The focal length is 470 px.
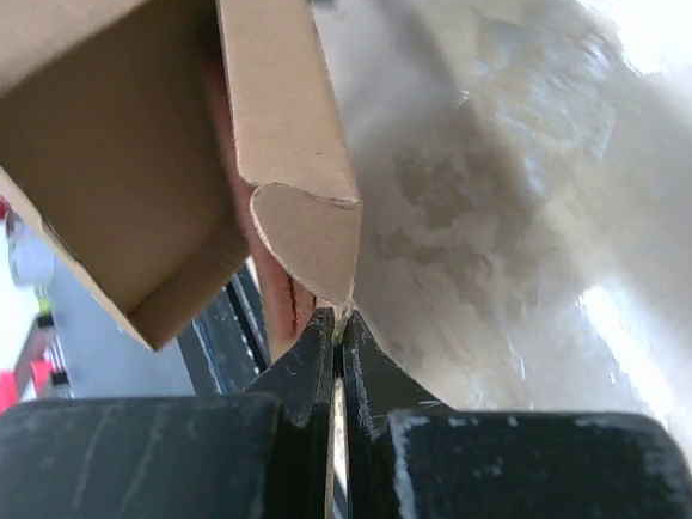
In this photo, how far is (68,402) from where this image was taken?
0.113 ft

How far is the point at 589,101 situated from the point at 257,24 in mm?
161

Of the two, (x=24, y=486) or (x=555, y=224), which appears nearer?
(x=24, y=486)

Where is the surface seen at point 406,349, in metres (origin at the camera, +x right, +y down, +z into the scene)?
(0.039, 0.058, 0.304)

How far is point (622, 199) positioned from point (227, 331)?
0.345 meters

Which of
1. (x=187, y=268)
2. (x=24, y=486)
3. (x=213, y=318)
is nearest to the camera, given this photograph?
(x=24, y=486)

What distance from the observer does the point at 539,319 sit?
243 millimetres

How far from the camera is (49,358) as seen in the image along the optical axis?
2.866 feet

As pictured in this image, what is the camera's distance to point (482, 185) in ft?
0.853

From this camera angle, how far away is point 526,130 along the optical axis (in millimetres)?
241

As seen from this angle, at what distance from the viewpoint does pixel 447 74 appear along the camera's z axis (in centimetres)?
26.9

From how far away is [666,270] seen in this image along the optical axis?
20.3 centimetres

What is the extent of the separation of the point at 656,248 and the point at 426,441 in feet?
0.711

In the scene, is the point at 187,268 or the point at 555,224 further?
the point at 187,268

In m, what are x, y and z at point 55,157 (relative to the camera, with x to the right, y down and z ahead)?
(-0.104, -0.036, 0.166)

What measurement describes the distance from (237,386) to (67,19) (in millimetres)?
359

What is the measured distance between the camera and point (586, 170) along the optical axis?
22.2 cm

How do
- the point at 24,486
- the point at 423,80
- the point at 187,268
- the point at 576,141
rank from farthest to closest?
the point at 423,80, the point at 187,268, the point at 576,141, the point at 24,486

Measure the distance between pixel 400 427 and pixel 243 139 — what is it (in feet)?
0.350

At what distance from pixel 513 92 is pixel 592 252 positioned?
0.299ft

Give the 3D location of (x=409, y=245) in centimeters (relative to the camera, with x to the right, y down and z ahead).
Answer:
(4.0, -0.9, 29.7)

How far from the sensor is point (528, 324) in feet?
0.812
